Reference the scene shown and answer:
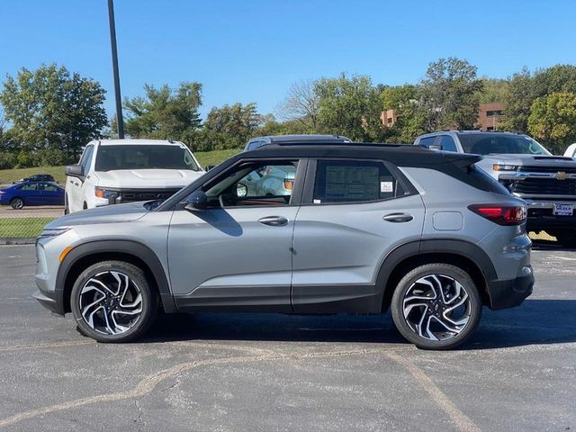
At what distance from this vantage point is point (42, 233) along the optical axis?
228 inches

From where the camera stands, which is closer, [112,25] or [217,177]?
[217,177]

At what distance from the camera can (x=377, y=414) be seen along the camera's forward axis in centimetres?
416

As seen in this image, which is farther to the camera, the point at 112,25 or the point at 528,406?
the point at 112,25

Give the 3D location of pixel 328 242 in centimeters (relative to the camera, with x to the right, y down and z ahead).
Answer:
(34, 23, 534)

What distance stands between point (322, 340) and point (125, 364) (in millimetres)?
1801

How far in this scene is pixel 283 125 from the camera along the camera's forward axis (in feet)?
200

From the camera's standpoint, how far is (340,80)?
53.7 metres

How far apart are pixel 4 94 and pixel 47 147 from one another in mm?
7735

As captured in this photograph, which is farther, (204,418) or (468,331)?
(468,331)

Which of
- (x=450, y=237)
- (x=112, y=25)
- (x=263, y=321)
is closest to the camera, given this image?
(x=450, y=237)

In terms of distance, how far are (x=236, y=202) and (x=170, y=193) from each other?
4.32 m

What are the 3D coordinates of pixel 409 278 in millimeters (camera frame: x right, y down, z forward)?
(1036, 535, 5383)

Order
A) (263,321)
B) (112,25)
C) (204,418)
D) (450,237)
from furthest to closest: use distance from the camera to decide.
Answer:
(112,25), (263,321), (450,237), (204,418)

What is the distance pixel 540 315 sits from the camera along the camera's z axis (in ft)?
22.2

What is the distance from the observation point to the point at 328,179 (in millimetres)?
5508

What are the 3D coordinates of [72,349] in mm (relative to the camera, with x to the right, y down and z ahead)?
(-1907, 1182, 5566)

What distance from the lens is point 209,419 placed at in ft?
13.4

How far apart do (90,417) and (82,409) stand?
0.53 feet

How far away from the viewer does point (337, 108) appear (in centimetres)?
5022

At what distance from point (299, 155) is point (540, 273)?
5.37m

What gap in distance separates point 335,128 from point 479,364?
4591cm

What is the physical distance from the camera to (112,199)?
9.52 m
